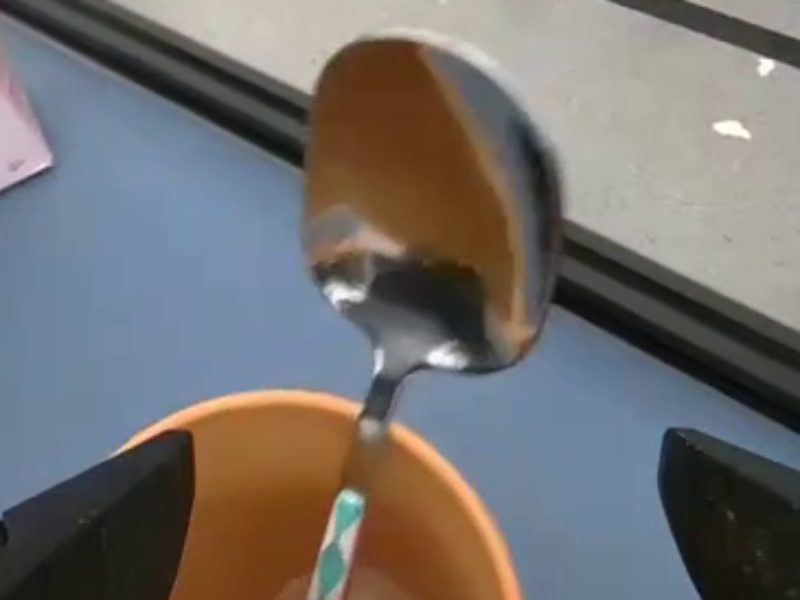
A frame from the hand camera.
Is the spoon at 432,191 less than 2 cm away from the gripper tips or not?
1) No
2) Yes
1)
